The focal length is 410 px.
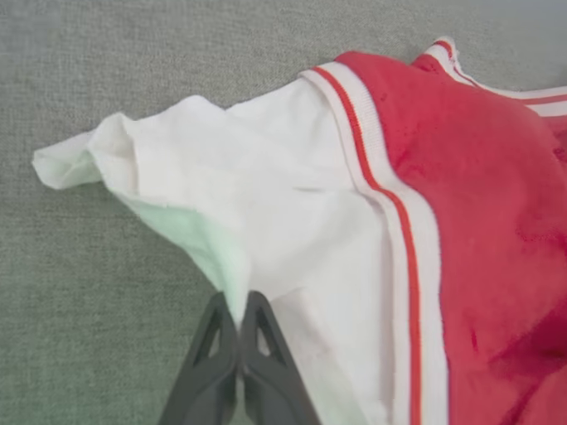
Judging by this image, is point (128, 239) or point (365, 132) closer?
point (128, 239)

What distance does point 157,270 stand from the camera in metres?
0.146

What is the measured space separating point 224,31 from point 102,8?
2.28 inches

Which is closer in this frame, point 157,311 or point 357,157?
point 157,311

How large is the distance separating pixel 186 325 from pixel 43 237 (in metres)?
0.059

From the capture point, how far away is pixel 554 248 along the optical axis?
0.674 feet

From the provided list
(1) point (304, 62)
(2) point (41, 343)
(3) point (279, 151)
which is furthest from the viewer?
(1) point (304, 62)

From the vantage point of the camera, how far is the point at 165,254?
14.9cm

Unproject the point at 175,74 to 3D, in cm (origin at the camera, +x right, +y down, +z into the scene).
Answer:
(-4.9, -6.3, 18.4)

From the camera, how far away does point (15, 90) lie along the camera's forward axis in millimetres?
154

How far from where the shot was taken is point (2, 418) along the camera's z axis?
0.112m

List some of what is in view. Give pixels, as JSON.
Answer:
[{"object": "garment", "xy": [503, 222]}]

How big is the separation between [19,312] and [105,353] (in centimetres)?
3.1

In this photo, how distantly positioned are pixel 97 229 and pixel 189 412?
9.9 cm

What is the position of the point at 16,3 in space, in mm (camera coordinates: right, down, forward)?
(-118, -93, 171)

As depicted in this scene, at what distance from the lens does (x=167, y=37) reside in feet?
0.631

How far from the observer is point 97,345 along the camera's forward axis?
129 millimetres

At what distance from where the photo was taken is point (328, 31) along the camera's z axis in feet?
0.765
